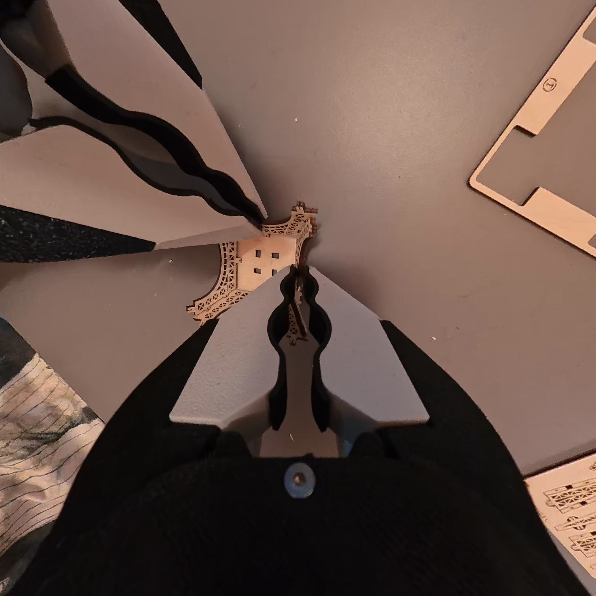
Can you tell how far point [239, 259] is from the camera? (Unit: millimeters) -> Approx. 166 mm
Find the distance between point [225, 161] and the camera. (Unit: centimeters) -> Approx. 10.9 cm
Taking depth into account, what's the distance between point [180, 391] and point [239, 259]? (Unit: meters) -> Approx. 0.107 m
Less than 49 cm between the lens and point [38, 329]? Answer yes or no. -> Yes
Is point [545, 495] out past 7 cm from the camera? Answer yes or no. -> Yes
